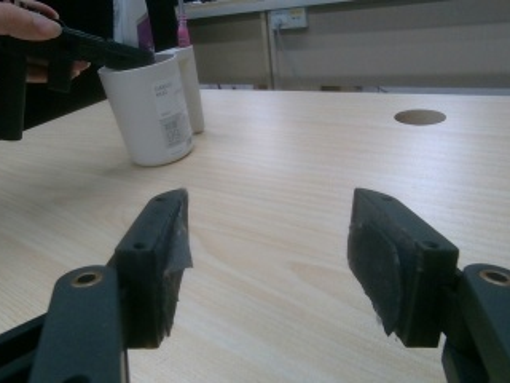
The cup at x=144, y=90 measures 6.7 cm across.
